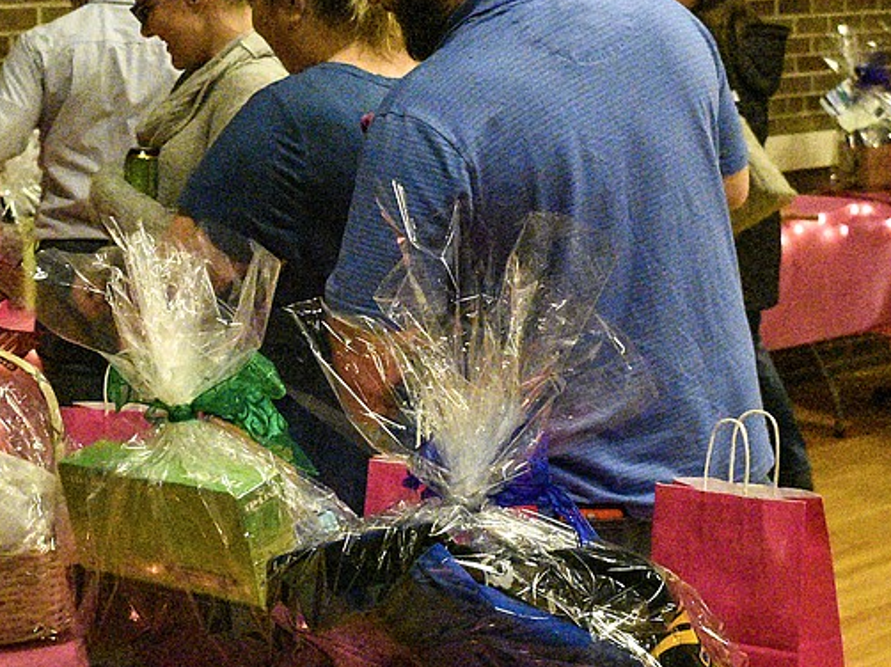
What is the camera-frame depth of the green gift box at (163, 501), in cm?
185.1
